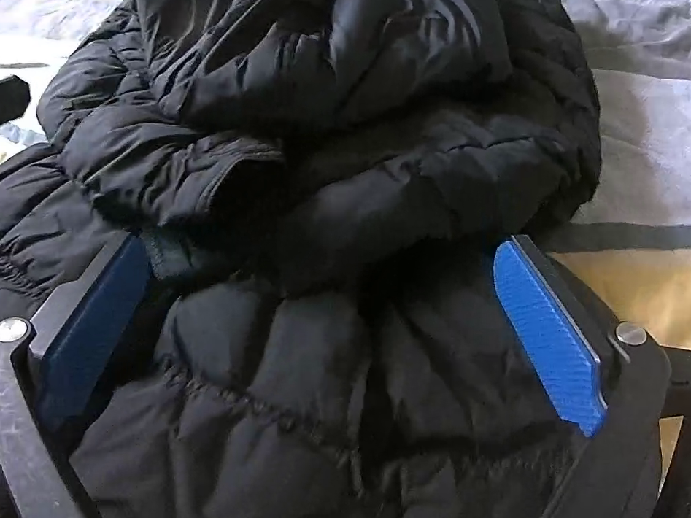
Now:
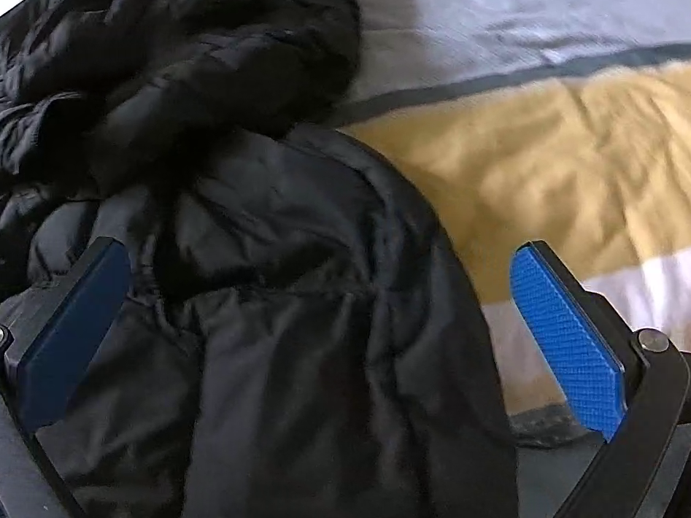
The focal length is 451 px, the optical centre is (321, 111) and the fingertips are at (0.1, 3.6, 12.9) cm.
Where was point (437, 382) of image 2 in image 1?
out of view
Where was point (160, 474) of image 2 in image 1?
out of view
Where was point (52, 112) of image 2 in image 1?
[238, 174]
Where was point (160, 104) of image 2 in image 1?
[394, 204]
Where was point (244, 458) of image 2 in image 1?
out of view
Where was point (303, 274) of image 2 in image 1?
[521, 449]
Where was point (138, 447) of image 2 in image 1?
out of view
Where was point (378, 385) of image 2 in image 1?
out of view
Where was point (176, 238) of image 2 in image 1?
[387, 383]
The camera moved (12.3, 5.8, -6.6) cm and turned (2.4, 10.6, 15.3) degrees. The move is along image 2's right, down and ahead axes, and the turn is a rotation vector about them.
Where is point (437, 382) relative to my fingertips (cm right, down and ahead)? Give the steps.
In image 1: out of view, so can't triangulate
Depth by eye ≈ 17.4 cm
Right of the camera ≈ 5.3 cm
Down from the camera ≈ 12.4 cm
From the fingertips = (right, down, depth) - fingertips = (5.3, 12.4, 17.4) - (0.1, 3.6, 12.9) = (5.2, 8.8, 4.5) cm
Would closing now pinch that exact spot? no
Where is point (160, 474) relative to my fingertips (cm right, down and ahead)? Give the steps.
In image 1: out of view, so can't triangulate
Depth by eye ≈ 15.1 cm
Right of the camera ≈ -7.6 cm
Down from the camera ≈ 17.2 cm
From the fingertips = (right, down, depth) - fingertips = (-7.6, 17.2, 15.1) - (0.1, 3.6, 12.9) = (-7.7, 13.6, 2.2) cm
Would closing now pinch that exact spot? no
